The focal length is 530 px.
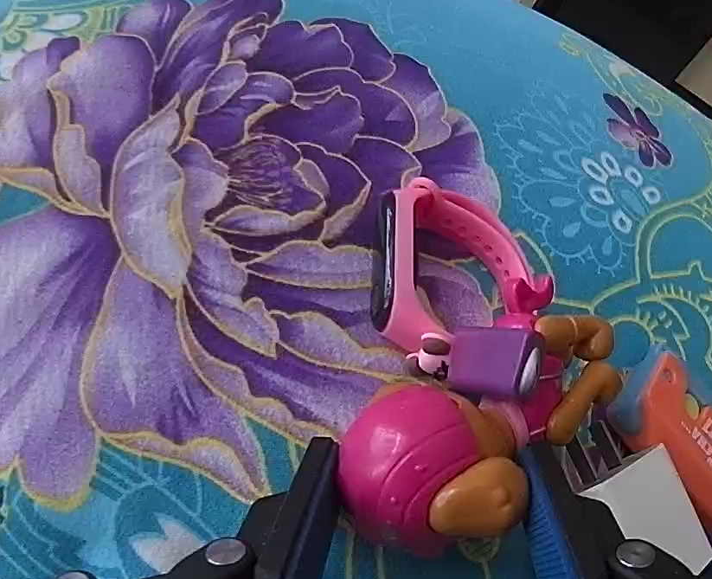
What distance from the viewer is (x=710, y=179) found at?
9.42 inches

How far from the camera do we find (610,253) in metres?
0.191

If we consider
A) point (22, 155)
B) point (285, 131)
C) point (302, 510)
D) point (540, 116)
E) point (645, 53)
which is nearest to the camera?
point (302, 510)

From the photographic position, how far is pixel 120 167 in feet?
0.502

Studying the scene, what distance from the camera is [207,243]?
0.492ft

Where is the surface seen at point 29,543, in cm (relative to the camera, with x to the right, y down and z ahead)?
(-8.0, 5.8, 9.8)

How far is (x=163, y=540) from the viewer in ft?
0.355

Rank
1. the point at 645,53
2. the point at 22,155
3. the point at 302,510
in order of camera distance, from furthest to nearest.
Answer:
the point at 645,53
the point at 22,155
the point at 302,510

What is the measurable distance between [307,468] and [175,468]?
0.038m

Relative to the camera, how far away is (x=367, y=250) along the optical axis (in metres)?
0.166

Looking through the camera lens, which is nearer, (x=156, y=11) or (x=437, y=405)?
(x=437, y=405)

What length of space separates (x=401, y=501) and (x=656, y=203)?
0.629 feet

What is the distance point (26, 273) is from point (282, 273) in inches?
2.99

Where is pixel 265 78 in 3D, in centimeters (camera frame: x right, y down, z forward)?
(-3.6, -8.0, 18.9)

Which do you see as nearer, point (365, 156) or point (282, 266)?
point (282, 266)

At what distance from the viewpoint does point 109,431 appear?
11.8cm

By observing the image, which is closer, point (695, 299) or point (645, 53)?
point (695, 299)

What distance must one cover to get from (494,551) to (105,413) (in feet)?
0.355

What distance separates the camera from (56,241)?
13.6 cm

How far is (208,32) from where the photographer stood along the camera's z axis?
0.194 meters

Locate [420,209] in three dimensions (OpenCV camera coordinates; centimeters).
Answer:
(2.0, -2.5, 16.4)

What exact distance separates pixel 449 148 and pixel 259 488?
13.9cm

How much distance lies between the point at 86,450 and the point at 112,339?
0.030 meters
